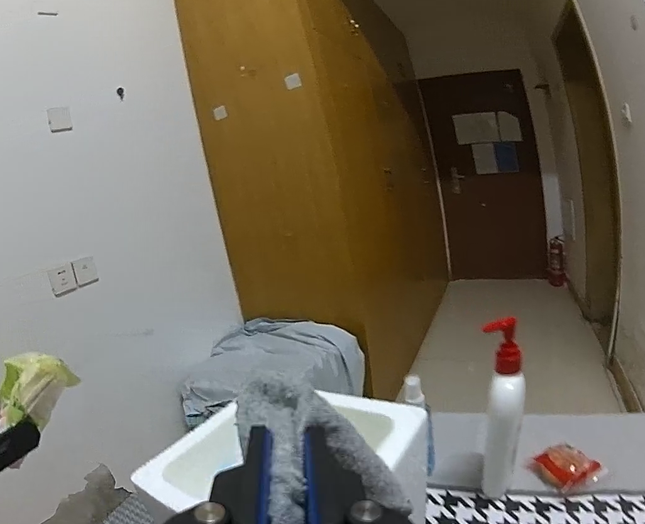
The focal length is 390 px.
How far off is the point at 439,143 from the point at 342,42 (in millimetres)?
2180

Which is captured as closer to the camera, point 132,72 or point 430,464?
point 430,464

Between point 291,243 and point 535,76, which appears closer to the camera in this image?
point 291,243

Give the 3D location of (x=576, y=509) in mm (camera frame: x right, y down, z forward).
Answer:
(285, 242, 283)

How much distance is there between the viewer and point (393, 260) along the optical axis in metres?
1.976

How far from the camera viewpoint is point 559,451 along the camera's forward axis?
1.162ft

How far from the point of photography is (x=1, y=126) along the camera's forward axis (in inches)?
31.75

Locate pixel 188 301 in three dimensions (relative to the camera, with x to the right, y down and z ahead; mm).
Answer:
(-531, 146, 1469)

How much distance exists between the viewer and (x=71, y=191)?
1037 mm

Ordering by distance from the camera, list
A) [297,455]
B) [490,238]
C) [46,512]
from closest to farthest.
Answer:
[297,455], [46,512], [490,238]

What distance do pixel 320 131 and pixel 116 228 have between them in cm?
80.7

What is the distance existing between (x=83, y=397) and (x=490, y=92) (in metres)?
3.879

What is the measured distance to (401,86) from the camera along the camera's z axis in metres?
2.759

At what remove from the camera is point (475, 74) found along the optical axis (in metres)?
3.246

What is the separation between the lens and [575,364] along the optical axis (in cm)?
184.9

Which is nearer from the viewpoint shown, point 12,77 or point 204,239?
point 12,77

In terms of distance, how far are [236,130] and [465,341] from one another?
6.272ft

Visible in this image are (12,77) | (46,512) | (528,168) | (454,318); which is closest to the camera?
(46,512)

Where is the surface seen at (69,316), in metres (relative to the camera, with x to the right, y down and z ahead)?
(-0.773, 0.137, 0.993)

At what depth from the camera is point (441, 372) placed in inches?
82.47

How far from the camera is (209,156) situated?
1624 millimetres

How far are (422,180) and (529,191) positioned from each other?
4.081 ft

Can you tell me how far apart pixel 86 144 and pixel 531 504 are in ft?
4.760
